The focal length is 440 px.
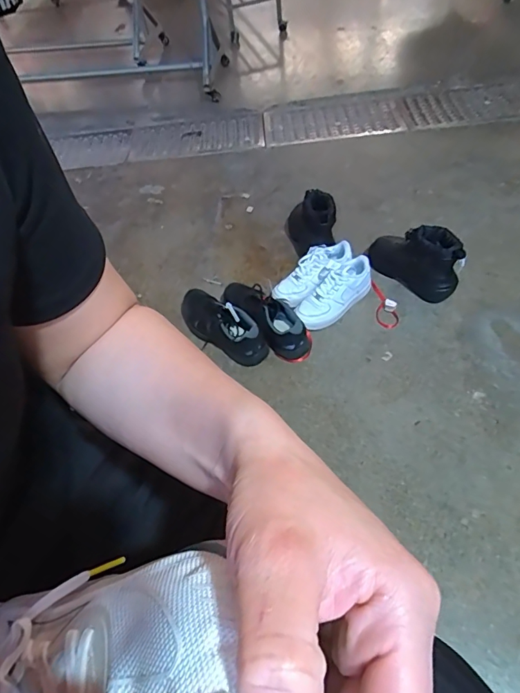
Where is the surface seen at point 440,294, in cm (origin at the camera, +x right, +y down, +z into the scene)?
(49.7, -14.4, 121.2)

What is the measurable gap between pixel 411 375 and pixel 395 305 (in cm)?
22.2

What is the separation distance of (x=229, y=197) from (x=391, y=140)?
787 millimetres

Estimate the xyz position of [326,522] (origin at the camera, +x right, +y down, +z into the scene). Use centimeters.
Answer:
(2.4, 6.3, 15.7)

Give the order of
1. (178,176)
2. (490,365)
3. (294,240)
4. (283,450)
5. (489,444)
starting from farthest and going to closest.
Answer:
1. (178,176)
2. (294,240)
3. (490,365)
4. (489,444)
5. (283,450)

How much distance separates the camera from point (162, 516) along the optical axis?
0.382 meters

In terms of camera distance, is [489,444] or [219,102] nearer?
[489,444]

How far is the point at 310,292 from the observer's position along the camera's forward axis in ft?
3.931

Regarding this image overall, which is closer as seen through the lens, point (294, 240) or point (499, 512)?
point (499, 512)

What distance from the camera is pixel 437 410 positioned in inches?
40.39

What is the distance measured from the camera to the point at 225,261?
1406 mm

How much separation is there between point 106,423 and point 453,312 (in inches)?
43.02

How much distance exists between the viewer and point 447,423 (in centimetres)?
99.9

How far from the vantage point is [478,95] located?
6.962ft

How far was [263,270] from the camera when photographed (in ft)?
4.443

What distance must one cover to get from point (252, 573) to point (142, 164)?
195.4 cm

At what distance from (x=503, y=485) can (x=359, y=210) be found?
996mm

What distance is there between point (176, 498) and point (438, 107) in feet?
7.370

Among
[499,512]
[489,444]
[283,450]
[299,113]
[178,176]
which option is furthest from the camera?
[299,113]

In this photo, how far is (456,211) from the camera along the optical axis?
4.601 feet

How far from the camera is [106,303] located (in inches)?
12.13

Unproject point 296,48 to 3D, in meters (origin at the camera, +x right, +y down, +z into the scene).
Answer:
(0.203, -1.666, 2.461)

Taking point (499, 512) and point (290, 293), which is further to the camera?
point (290, 293)
